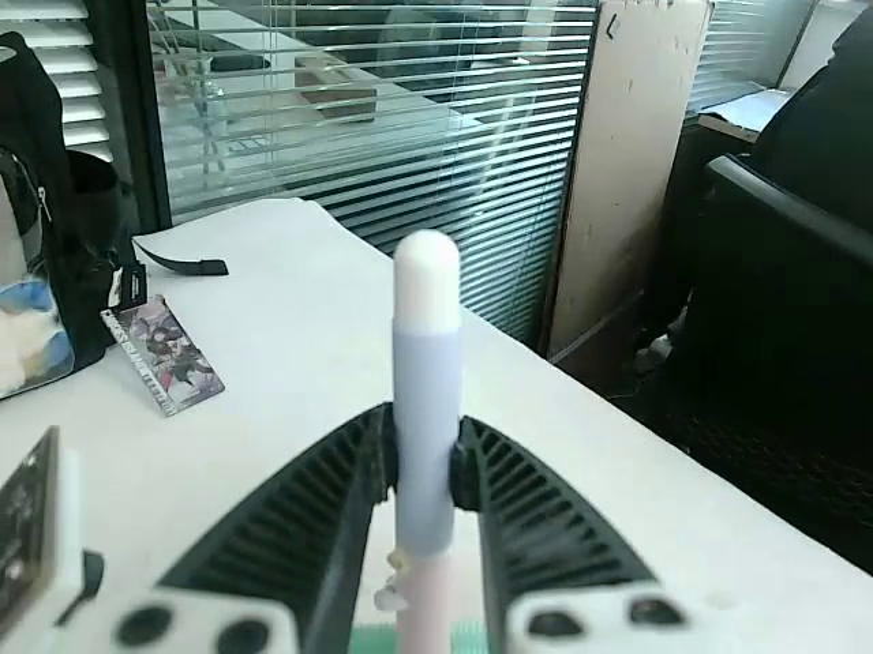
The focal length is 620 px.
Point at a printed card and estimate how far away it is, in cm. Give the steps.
Pixel: (163, 360)
Edges: (135, 307), (197, 403)
Size in the image = sqrt((197 - 135)**2 + (403 - 307)**2) = 114 px
True size ~ 7.9 cm
Depth = focal length * true size / size in the image = 620 * 7.9 / 114 = 43.0 cm
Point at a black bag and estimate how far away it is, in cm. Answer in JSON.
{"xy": [40, 259], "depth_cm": 37.5}
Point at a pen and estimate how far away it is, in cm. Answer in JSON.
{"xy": [422, 354], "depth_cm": 12.2}
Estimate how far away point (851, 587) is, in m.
0.438
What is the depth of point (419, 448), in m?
0.127
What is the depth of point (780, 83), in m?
1.717
